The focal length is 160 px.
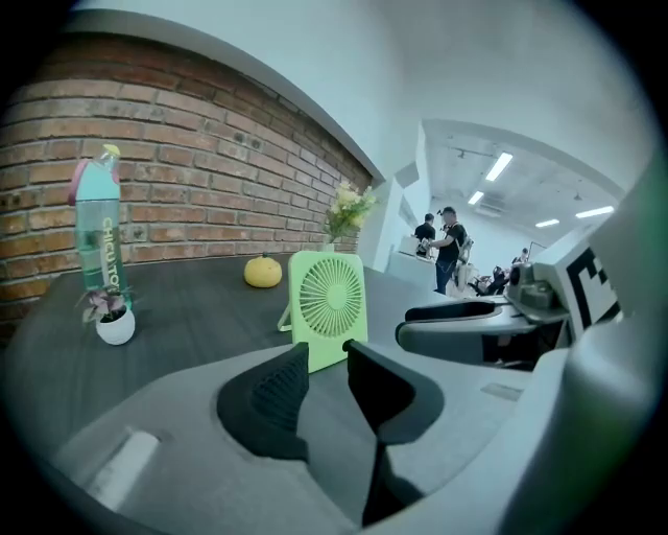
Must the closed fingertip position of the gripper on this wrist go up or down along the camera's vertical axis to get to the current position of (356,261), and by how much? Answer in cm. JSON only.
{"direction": "up", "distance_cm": 5.9}

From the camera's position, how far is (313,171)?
0.761 m

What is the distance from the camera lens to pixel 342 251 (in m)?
1.251

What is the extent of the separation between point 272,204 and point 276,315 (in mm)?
521

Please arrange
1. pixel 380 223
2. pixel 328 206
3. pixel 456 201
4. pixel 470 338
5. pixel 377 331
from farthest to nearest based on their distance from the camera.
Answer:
1. pixel 456 201
2. pixel 380 223
3. pixel 328 206
4. pixel 377 331
5. pixel 470 338

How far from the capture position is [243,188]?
51.6cm

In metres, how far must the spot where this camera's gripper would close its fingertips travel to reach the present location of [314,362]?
0.117

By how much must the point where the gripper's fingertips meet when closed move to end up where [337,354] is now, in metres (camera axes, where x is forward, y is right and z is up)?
(0.105, 0.002, -0.080)

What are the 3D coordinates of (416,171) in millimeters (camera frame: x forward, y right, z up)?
(1224, 794, 857)

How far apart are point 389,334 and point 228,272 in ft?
1.528

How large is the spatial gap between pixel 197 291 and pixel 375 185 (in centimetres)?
140.7

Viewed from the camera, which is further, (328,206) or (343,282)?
(328,206)

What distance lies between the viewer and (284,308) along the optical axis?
1.071 feet

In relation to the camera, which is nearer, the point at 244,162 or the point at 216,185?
the point at 216,185

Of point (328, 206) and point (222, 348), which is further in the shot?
point (328, 206)

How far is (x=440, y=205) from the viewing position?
15.463 ft

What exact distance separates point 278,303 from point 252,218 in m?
0.417

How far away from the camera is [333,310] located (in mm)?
220

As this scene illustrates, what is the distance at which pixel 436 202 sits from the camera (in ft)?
15.648

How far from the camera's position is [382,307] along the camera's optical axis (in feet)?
1.382

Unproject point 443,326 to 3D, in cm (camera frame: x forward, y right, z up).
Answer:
(8.7, 7.4, -4.1)

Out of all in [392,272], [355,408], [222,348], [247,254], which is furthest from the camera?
[392,272]

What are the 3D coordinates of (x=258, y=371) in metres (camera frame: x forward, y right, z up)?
(0.067, -0.036, -0.054)

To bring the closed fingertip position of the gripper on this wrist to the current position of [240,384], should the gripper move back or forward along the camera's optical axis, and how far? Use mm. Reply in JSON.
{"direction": "back", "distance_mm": 56}

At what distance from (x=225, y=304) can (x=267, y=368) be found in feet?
0.923

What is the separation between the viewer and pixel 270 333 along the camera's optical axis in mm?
244

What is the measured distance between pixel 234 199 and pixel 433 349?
0.661 metres
